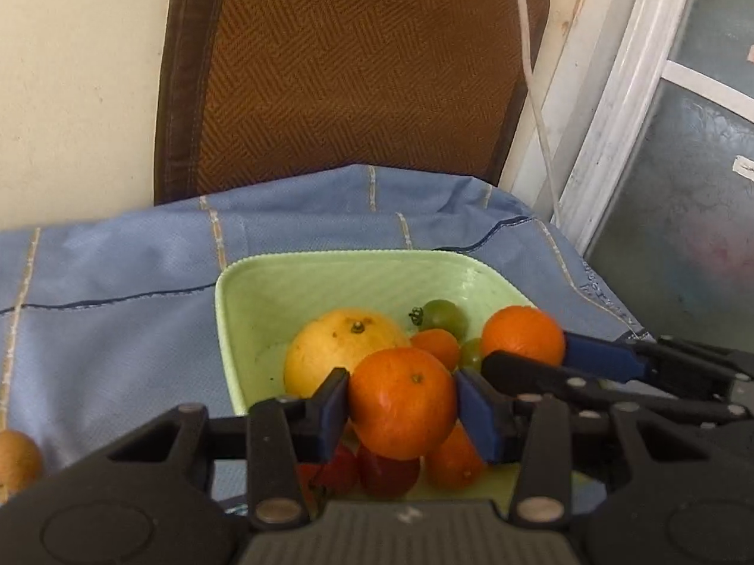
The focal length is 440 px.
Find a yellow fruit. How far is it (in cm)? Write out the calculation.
Position in the image: (343, 337)
Edges: (284, 372), (389, 318)
Apparent span = sqrt((389 - 284)^2 + (372 - 318)^2) = 118 px
Actual span: about 5.3 cm
Distance = focal length * actual span / apparent span = 440 * 5.3 / 118 = 19.8 cm
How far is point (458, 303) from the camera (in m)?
0.287
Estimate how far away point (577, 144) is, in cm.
50.8
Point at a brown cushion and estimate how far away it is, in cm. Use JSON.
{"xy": [343, 23], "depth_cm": 31.0}
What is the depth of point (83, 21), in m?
0.211
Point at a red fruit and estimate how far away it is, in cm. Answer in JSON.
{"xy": [386, 479], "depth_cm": 16.1}
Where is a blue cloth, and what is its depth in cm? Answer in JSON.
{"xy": [101, 312], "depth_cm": 22.5}
